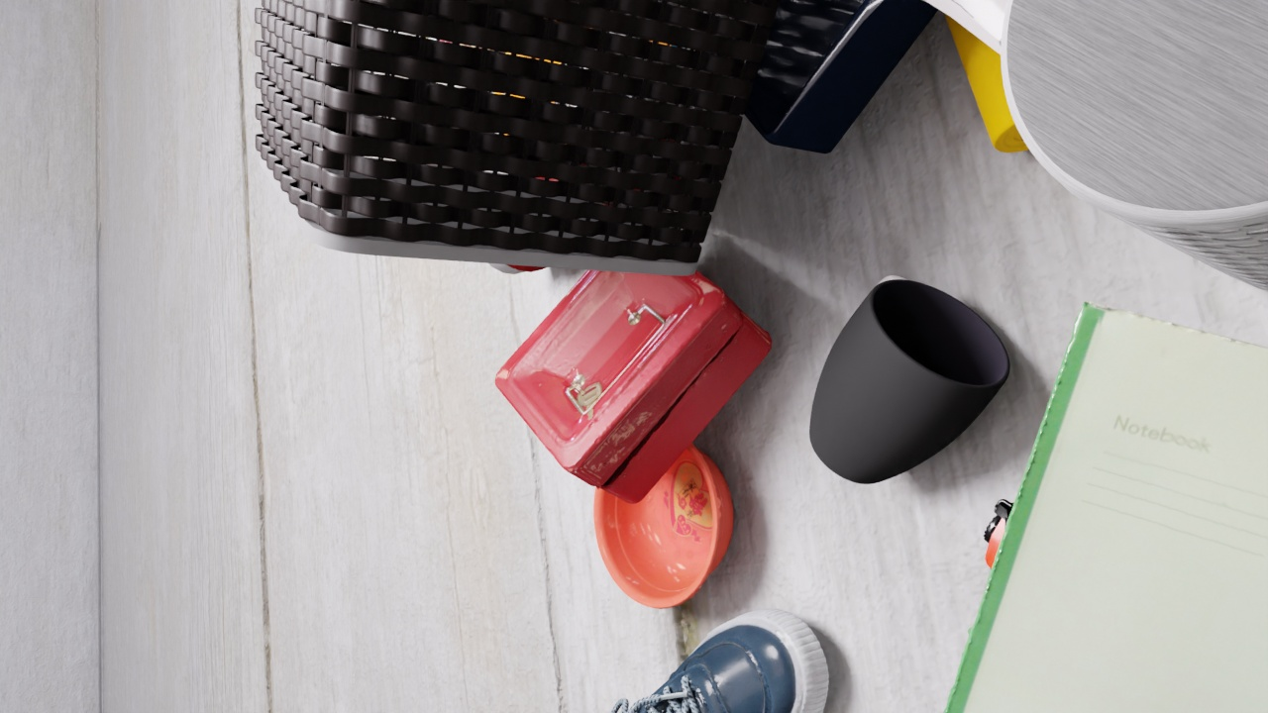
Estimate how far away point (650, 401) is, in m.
0.59
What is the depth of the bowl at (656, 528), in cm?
65.9
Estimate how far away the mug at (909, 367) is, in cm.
52.0
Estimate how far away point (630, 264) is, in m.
0.69
